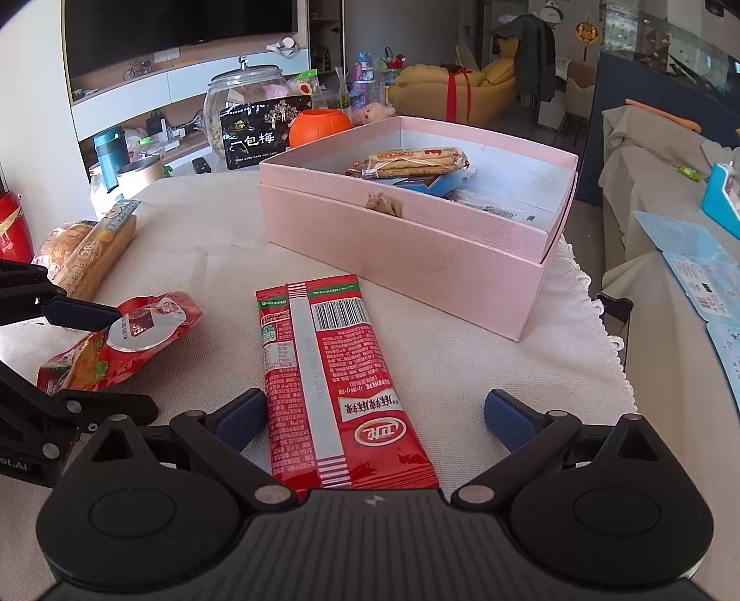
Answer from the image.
Looking at point (629, 92) and point (309, 413), what sits nearer the lens is point (309, 413).
Looking at point (232, 384) and point (220, 37), what sits nearer the lens is point (232, 384).
Looking at point (345, 433) and point (591, 232), what sits nearer the lens is point (345, 433).
The camera sees point (627, 217) at a depth of 31.8 inches.
Point (627, 217) lies at a distance from point (309, 413) of about 42.6 inches.
